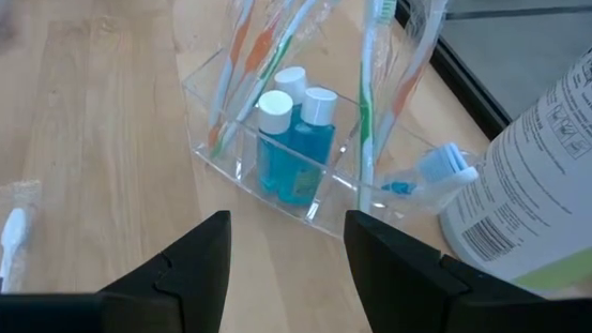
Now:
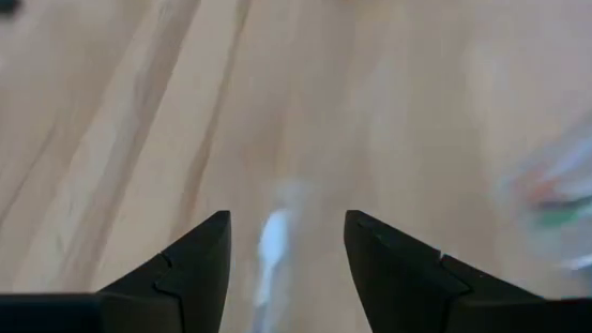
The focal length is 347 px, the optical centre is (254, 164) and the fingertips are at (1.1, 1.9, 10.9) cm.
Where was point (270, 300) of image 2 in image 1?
[8, 273]
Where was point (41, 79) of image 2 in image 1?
out of view
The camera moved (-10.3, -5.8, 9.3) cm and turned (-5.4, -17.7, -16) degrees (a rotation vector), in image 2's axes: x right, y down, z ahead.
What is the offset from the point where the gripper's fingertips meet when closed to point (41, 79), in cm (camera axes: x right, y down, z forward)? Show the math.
Match in image 1: out of view, so can't triangulate
Depth: about 27.8 cm
Right of the camera: about -17.2 cm
Down from the camera: about -6.9 cm
Offset = (right, down, depth) - fingertips = (-17.2, -6.9, 27.8) - (1.1, 1.9, 10.9) = (-18.3, -8.8, 16.9) cm
Would closing now pinch that exact spot? no
